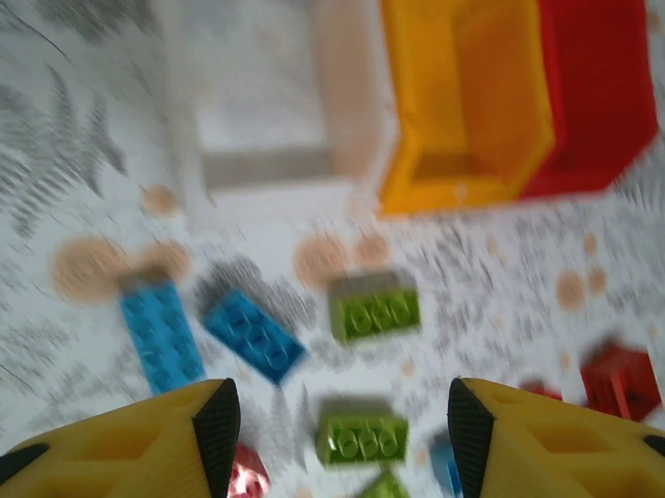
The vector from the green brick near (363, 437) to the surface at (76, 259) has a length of 22 cm.
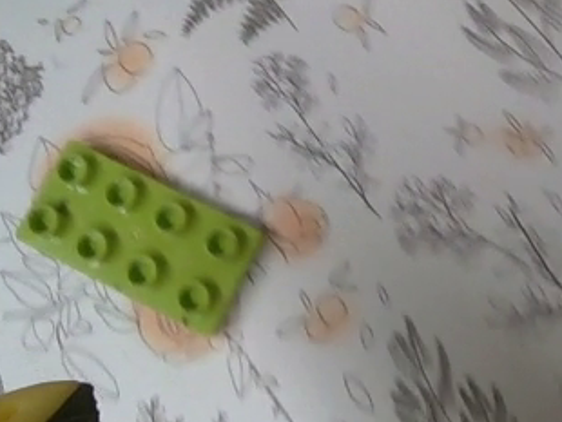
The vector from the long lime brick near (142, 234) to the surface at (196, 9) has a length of 7 cm.
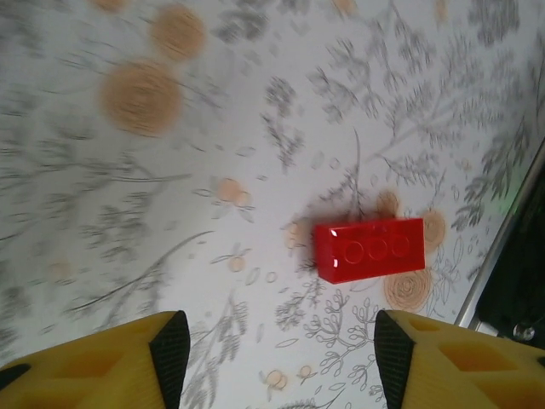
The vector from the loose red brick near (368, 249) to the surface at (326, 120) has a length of 8 cm.
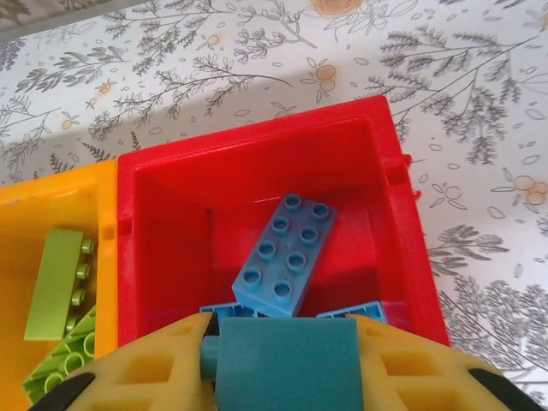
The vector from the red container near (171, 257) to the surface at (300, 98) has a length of 13 cm.
